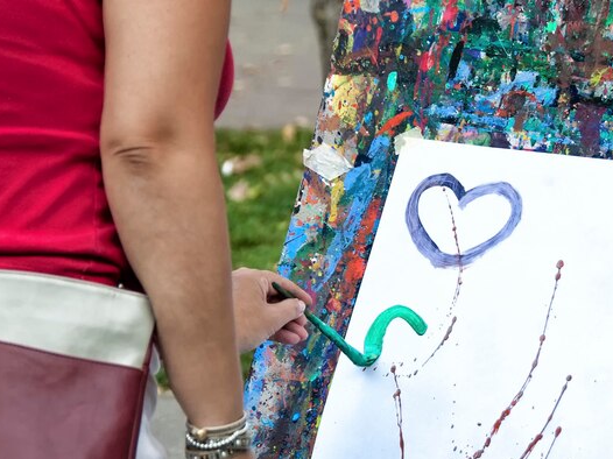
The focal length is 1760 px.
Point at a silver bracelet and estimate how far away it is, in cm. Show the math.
Position in the image: (217, 442)
Opposite edges: (185, 450), (251, 433)
Size in the image = sqrt((251 - 185)^2 + (450 - 433)^2) = 68 px
True size ≈ 6.4 cm
Depth = focal length * true size / size in the image = 1760 * 6.4 / 68 = 165.6 cm
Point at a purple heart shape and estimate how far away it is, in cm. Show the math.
Position in the image: (463, 203)
Opposite edges: (409, 233), (522, 202)
Size in the image = sqrt((522 - 409)^2 + (233 - 202)^2) = 117 px
True size ≈ 14.7 cm
Depth = focal length * true size / size in the image = 1760 * 14.7 / 117 = 221.1 cm
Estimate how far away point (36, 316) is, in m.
1.615
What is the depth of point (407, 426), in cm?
217.6
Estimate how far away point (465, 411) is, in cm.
214.6
